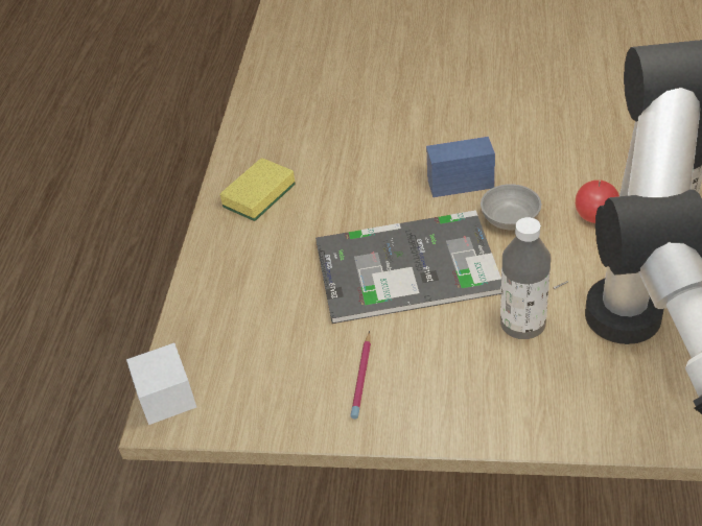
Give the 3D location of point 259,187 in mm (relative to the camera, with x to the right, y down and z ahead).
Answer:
(-144, -119, 1572)

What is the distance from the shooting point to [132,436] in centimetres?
128.5

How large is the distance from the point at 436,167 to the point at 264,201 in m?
0.27

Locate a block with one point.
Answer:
(461, 166)

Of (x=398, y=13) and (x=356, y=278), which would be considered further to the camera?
(x=398, y=13)

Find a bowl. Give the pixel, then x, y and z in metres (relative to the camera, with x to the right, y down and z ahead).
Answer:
(510, 205), at (0.244, -0.089, 1.527)

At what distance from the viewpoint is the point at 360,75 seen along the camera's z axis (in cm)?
181.7

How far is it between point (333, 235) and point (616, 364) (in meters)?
0.46

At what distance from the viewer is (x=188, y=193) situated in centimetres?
257.8

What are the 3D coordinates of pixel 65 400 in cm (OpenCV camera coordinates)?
(-60.7, 29.2, 212.6)

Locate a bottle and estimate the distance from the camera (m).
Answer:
(524, 282), 1.265 m

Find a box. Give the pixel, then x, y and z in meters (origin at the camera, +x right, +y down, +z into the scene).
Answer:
(161, 383), at (-0.240, 0.153, 1.268)

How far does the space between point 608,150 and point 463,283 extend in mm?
386

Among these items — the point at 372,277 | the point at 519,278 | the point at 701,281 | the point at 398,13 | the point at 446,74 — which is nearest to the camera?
the point at 701,281

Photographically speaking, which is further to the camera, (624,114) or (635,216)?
(624,114)

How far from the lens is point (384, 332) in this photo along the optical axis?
1374 mm

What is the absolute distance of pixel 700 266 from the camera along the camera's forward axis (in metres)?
0.94

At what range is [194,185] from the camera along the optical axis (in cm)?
260.0

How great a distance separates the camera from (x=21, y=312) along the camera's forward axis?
2324mm

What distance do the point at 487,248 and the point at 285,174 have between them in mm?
352

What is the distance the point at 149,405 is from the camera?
1272 millimetres
